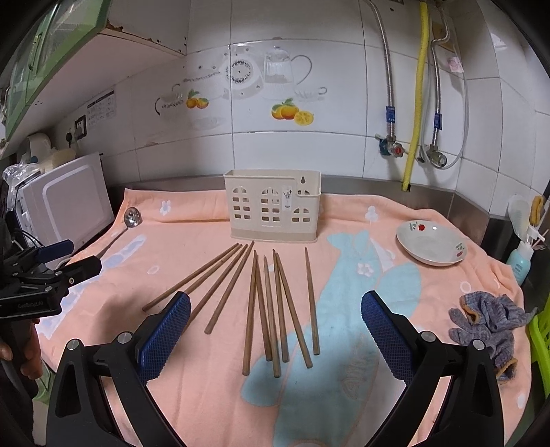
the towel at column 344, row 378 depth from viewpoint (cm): 19
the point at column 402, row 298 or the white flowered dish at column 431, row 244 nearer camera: point at column 402, row 298
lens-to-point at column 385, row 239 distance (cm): 45
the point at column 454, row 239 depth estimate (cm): 38
